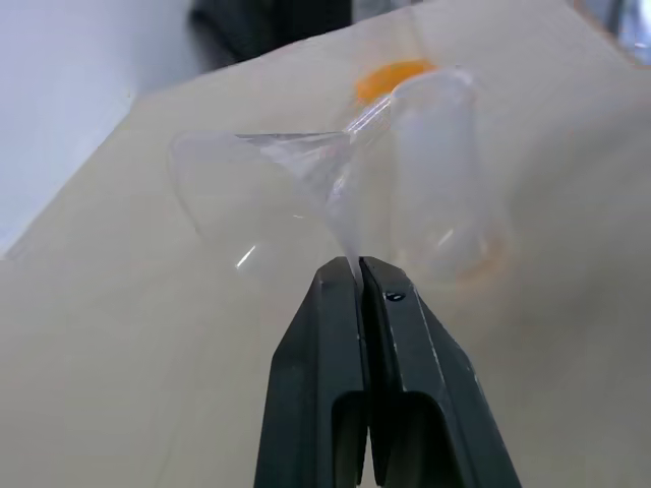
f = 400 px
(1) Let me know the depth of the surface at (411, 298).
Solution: It's about 7.3 cm away.
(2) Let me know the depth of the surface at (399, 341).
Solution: It's about 6.4 cm away.
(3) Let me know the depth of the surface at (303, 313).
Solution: It's about 7.2 cm away.
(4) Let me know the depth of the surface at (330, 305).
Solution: It's about 7.1 cm away.
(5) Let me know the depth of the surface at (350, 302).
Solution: It's about 7.2 cm away.
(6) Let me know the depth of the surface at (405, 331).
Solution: It's about 6.6 cm away.
